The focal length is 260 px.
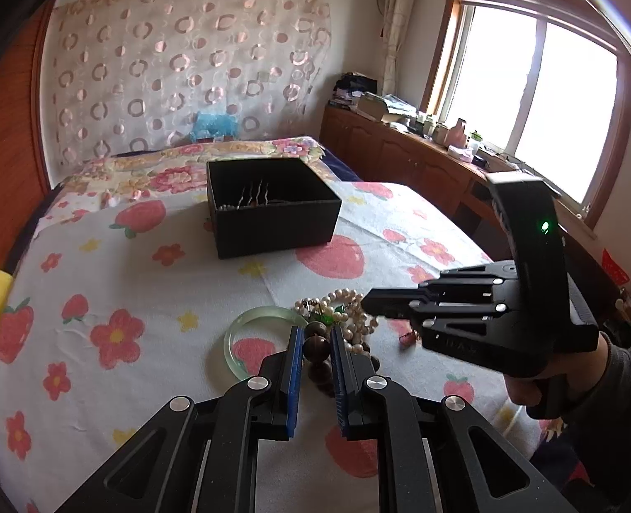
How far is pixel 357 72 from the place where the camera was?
71.36 inches

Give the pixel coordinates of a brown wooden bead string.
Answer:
(316, 345)

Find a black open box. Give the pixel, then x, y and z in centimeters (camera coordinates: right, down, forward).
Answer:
(275,232), at (-3.9, -2.3, 24.7)

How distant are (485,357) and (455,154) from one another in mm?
1443

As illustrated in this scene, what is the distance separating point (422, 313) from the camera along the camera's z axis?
0.157 metres

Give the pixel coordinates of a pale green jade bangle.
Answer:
(234, 328)

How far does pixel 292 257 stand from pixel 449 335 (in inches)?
6.93

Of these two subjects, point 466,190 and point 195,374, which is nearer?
point 195,374

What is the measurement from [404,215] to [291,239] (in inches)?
8.53

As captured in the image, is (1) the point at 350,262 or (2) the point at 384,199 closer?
(1) the point at 350,262

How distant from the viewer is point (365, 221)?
0.349m

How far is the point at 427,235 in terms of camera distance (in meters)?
0.358

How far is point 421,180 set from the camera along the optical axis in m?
1.402

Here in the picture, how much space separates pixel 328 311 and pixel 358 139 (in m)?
1.885

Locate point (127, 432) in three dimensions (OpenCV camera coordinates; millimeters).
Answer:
(-125, 113, 102)

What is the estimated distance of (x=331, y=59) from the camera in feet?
5.709

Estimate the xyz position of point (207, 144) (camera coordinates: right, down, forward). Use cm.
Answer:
(-59.0, -62.5, 122.2)

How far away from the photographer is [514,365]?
0.094 m

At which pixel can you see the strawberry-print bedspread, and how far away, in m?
(160, 287), 0.201 m

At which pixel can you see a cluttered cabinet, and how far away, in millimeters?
[399, 154], 1502 millimeters

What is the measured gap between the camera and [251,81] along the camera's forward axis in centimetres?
163.7

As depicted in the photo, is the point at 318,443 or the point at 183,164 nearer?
the point at 318,443

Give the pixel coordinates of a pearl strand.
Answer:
[346,297]
